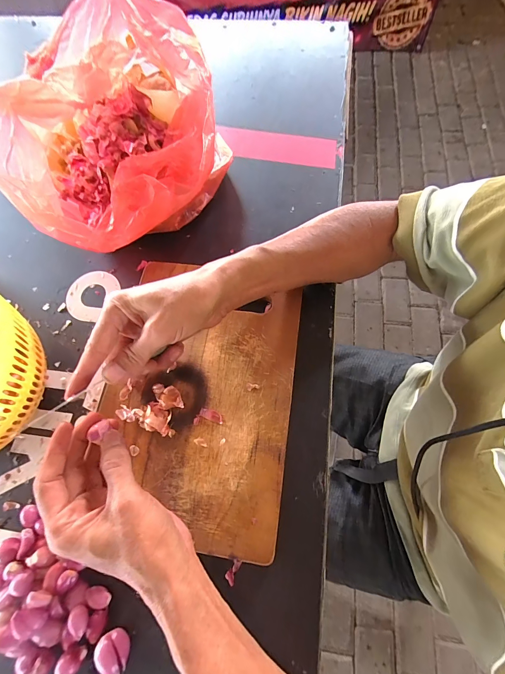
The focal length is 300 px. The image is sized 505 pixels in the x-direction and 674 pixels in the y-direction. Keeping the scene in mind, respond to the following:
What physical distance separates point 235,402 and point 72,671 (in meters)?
0.252

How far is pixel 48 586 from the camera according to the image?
0.255 m

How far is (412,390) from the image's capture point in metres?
0.482

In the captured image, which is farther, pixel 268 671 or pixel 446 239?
pixel 446 239

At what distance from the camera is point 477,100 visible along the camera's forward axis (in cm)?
151.3

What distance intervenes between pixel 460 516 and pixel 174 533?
0.237 m

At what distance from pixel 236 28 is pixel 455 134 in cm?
144.9

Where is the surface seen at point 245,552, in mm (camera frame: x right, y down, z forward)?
(-6, 192, 256)

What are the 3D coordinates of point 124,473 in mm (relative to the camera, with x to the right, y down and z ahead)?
(-95, 103, 220)

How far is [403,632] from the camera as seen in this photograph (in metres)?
0.799

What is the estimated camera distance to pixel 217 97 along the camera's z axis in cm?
51.4

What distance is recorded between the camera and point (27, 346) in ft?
0.965

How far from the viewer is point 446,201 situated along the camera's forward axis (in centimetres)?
29.8

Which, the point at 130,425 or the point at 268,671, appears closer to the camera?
the point at 268,671

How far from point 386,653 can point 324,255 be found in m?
1.131

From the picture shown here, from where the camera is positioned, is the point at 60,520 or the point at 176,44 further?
the point at 176,44

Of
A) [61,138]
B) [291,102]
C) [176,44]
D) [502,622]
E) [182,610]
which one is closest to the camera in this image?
[182,610]

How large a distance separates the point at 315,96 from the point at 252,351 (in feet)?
1.445

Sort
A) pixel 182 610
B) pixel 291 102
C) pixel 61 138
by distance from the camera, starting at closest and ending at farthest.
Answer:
pixel 182 610, pixel 61 138, pixel 291 102

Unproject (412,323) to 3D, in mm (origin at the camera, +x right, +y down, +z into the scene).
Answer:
(633, -48, 1164)

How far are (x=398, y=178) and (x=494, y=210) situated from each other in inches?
56.61

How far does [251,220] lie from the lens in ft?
1.368

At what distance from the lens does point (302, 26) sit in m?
0.531
